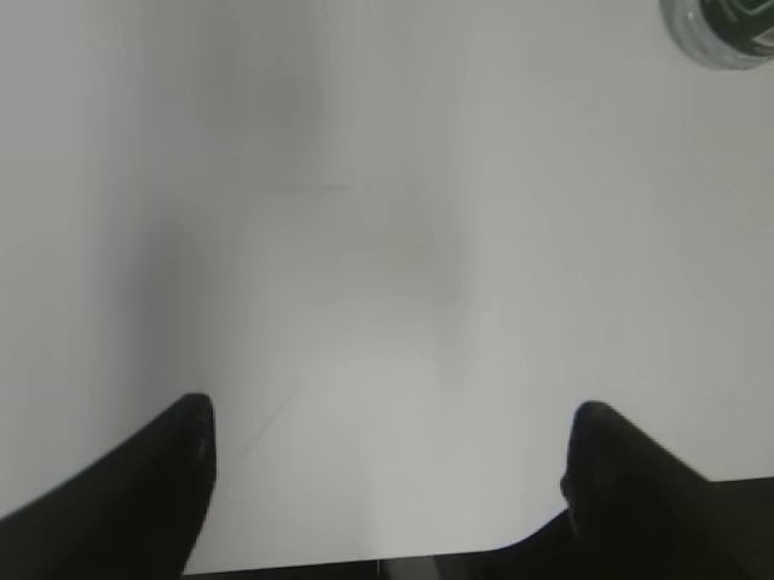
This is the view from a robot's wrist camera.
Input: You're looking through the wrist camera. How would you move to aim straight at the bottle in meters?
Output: Right by 0.135 m / up by 0.075 m
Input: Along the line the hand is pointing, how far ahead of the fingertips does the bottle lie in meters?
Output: 0.167 m
